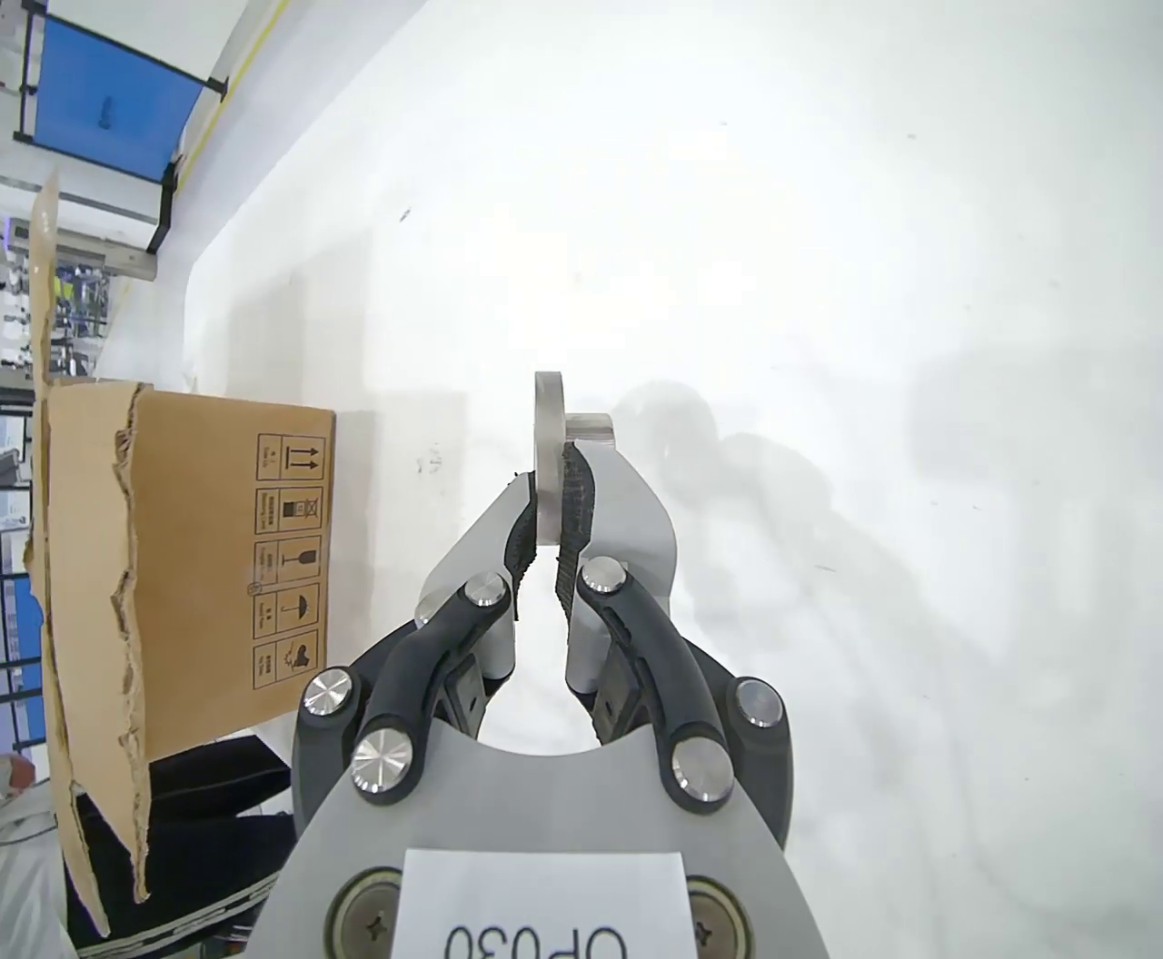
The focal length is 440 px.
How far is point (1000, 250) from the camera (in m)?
0.110
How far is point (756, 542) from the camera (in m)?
0.156
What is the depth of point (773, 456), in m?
0.151
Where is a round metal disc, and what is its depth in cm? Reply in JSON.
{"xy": [547, 384], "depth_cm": 12.3}
